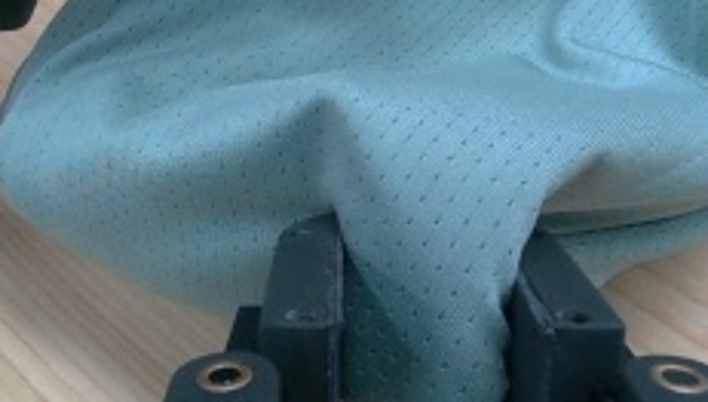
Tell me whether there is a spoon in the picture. No, there is no spoon in the picture.
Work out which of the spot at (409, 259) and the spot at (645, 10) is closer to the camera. The spot at (409, 259).
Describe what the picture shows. A blue-green perforated fabric item lies bunched up on a light wood-grain surface, with part of it between two black gripper fingers.
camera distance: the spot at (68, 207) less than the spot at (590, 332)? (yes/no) No
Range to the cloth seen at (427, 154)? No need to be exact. Close to 9 centimeters.
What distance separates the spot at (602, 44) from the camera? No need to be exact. The spot at (602, 44) sits about 12 centimeters away.
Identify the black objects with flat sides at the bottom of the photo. They are the fingers of a gripper.
